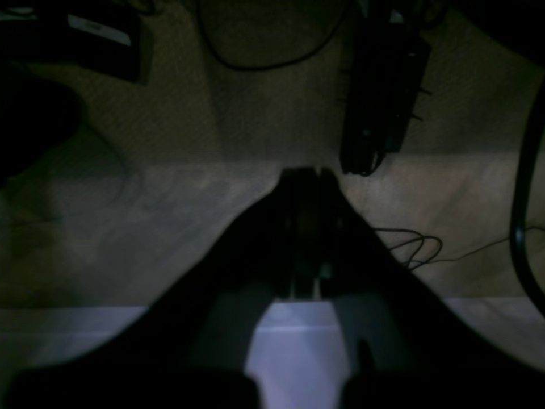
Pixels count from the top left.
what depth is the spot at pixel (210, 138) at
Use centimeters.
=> Roughly 16.3 centimeters from the viewpoint.
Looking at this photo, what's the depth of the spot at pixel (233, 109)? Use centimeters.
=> 15.1 centimeters.
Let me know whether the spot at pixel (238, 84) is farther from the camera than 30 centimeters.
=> No
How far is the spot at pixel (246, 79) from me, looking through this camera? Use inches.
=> It's about 5.5 inches away.
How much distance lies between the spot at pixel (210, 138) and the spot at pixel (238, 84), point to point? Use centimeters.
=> I get 3.3 centimeters.
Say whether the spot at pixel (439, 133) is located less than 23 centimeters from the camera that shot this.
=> Yes
